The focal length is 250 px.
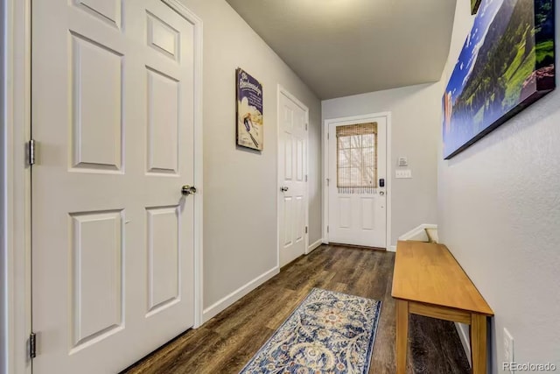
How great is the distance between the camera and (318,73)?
10.5 ft

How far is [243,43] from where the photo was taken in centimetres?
217

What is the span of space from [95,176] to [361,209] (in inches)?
137

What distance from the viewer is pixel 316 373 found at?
125 centimetres

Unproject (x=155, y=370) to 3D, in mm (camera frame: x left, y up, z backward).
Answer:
(636, -937, -1267)

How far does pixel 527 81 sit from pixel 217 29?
1.88 m

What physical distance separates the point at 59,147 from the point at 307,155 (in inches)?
113

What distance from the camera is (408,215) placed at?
356 cm

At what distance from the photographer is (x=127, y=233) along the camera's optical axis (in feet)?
4.15

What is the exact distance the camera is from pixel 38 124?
38.0 inches

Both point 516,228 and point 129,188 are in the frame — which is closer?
point 516,228

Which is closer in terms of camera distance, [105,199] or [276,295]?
[105,199]

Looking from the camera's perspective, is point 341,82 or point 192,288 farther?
point 341,82

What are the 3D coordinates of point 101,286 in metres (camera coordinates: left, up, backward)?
(0.83, -0.46, -1.16)

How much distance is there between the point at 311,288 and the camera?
2301 mm

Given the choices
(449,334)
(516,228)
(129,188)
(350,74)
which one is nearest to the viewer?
(516,228)

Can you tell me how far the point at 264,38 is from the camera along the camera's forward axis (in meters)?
2.46

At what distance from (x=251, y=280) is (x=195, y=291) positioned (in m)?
0.68

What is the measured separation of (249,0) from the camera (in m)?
1.95

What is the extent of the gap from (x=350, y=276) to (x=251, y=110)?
1.95m

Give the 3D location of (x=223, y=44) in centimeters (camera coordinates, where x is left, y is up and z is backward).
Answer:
(44, 111, -194)

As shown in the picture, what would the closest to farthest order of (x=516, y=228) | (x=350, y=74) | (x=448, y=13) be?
(x=516, y=228), (x=448, y=13), (x=350, y=74)

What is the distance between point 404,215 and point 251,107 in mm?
2701
